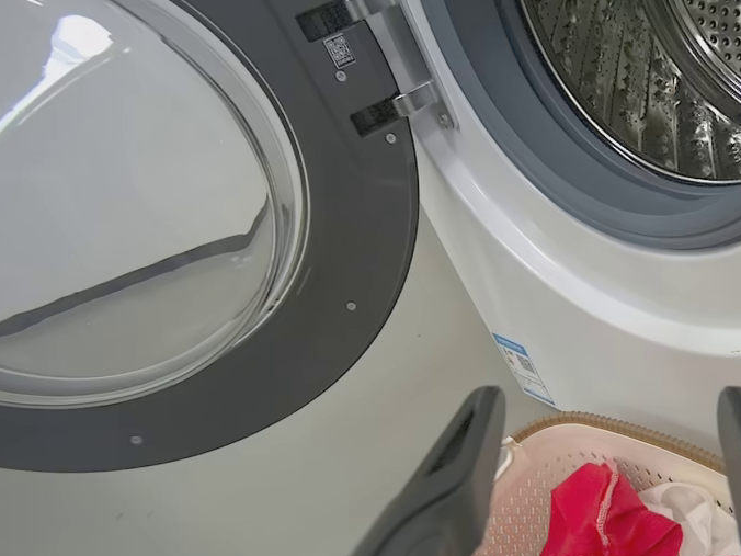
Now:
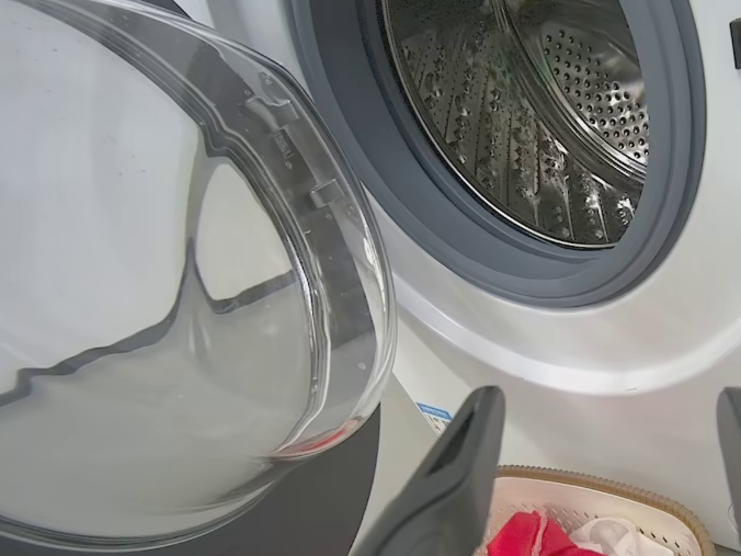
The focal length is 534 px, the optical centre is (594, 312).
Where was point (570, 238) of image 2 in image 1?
[677, 171]
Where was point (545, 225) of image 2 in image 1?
[648, 154]
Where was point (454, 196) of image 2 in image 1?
[555, 113]
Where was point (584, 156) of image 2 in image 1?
[699, 80]
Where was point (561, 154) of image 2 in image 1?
[674, 76]
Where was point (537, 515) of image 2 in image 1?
[607, 469]
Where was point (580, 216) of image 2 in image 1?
[687, 148]
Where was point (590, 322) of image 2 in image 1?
[695, 270]
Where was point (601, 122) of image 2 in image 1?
[723, 41]
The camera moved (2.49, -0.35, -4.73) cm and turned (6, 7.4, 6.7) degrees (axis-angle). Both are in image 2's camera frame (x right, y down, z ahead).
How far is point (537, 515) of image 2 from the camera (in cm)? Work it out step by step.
Same point in image 1: (607, 469)
Lens distortion: small
With the camera's turn undone = (607, 469) rotated by (-6, -7.4, -6.7) degrees = (560, 534)
Disparity in x = 560 - 537 = 23 px
Pixels from centre = 560 - 594 = -34 px
Depth = (focal length · move right - pixels from centre · move ahead) / disparity = (534 · 2.49 - (-34) · (-4.73)) / 23 = (1329.66 - 160.82) / 23 = 1168.84 / 23 = 50.8 cm
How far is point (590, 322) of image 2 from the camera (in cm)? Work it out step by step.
Same point in image 1: (695, 270)
Lens distortion: small
With the camera's turn undone = (695, 270) rotated by (-6, -7.4, -6.7) degrees = (623, 319)
Disparity in x = 623 - 590 = 33 px
Pixels from centre = 623 - 594 = 29 px
Depth = (focal length · move right - pixels from centre · move ahead) / disparity = (534 · 2.49 - 29 · (-4.73)) / 33 = (1329.66 - (-137.17)) / 33 = 1466.83 / 33 = 44.4 cm
